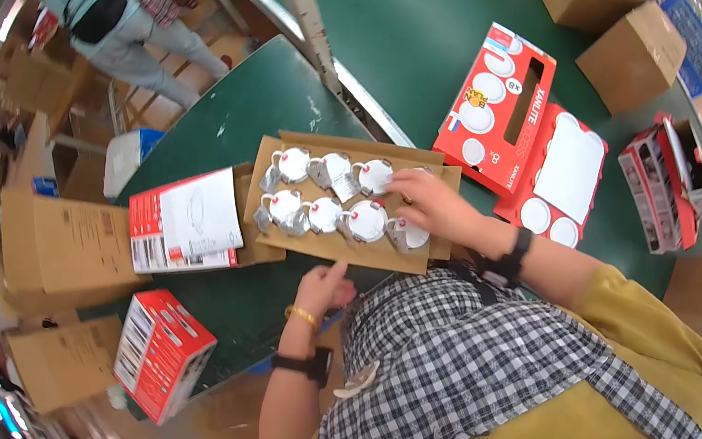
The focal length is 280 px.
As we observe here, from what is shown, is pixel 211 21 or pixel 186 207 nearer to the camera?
pixel 186 207

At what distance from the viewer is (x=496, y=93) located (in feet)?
1.53

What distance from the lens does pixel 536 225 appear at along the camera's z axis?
1.536ft

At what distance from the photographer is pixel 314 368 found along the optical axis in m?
0.36

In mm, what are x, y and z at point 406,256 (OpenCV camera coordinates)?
(96, 65, 480)

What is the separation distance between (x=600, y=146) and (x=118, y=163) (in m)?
1.55

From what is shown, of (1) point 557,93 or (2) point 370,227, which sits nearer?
(2) point 370,227

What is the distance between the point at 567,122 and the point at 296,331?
2.234ft

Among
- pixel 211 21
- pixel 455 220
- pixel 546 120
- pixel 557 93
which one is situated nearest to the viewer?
pixel 455 220

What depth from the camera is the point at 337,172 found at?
0.48 m

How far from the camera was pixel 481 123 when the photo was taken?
1.549 ft

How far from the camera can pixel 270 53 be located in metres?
0.56

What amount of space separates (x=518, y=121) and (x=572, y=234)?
263 mm

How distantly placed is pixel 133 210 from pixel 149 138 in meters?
0.55

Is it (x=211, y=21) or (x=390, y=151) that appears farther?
(x=211, y=21)

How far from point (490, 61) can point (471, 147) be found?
212mm

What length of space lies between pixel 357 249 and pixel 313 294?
0.12m

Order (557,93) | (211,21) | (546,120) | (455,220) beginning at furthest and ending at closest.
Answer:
(211,21)
(557,93)
(546,120)
(455,220)

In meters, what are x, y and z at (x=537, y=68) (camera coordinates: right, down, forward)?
(0.415, -0.334, 0.454)

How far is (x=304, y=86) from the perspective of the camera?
21.46 inches

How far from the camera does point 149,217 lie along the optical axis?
51.0cm

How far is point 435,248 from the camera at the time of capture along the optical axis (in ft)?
1.57

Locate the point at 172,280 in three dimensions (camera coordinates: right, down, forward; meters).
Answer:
(-0.441, 0.154, 0.577)
